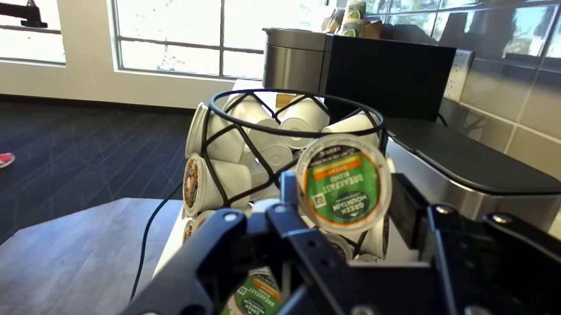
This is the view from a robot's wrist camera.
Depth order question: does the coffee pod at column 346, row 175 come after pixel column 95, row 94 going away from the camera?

No.

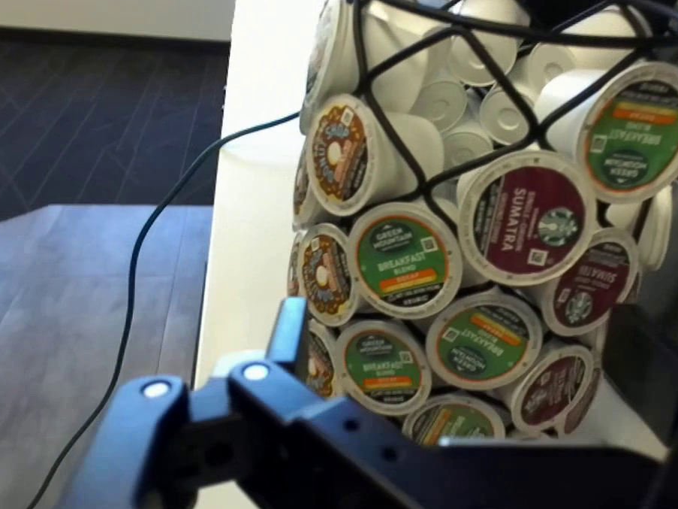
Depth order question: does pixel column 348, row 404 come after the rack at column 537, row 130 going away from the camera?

No.

